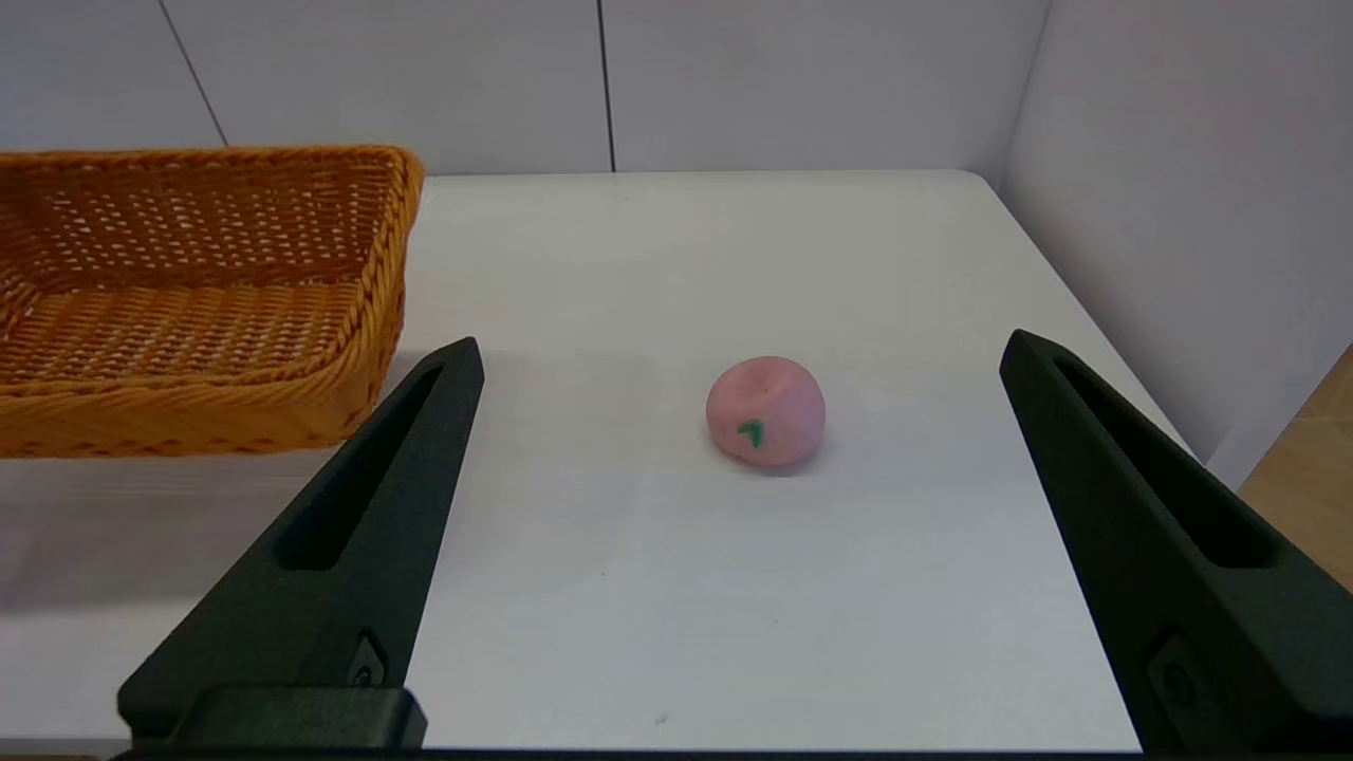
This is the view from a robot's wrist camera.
**Question:** Where in the image can you see the peach?
**Answer:** (765,410)

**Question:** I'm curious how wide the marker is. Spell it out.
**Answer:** Not in view.

